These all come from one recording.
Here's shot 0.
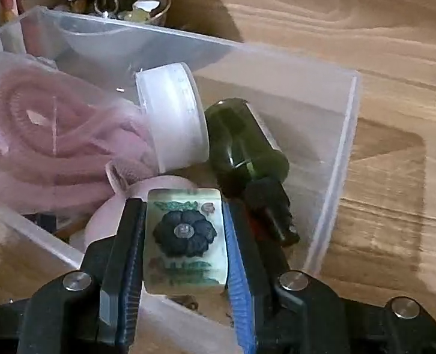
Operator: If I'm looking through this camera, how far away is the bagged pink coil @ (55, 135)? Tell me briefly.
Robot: Around 152 millimeters.
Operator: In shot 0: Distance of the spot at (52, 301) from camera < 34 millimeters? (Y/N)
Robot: N
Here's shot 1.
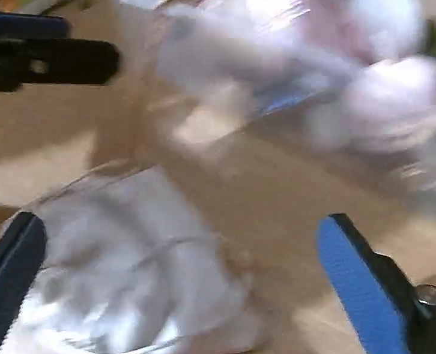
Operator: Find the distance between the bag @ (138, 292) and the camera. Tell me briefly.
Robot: Maybe 129 millimeters.
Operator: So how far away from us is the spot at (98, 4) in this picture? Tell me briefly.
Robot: Depth: 354 millimeters.
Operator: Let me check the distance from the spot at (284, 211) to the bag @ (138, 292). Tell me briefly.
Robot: Around 89 millimeters, point to point.
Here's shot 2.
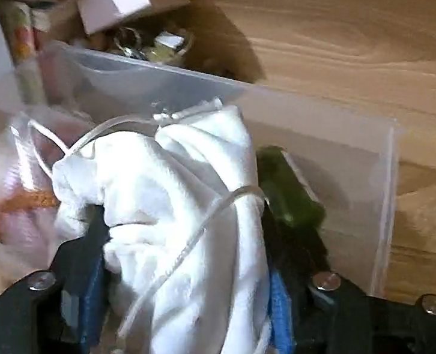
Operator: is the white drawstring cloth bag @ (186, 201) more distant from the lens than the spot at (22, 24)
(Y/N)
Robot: N
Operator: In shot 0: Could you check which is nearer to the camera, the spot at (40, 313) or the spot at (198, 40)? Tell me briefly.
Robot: The nearer one is the spot at (40, 313).
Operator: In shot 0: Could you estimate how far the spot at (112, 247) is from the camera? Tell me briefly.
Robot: Looks like 91 millimeters.
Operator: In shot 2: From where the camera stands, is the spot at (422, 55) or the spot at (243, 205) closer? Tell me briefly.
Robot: Going with the spot at (243, 205).
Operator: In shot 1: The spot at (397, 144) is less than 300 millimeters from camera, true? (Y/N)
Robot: Y
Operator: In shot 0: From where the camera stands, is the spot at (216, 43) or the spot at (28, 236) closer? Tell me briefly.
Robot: The spot at (28, 236).
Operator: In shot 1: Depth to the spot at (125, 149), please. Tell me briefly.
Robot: That's 221 millimeters.
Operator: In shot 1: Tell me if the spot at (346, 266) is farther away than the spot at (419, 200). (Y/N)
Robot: N
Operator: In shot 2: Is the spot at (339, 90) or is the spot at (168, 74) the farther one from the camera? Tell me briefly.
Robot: The spot at (339, 90).
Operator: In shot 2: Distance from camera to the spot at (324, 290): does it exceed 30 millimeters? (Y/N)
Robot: Y
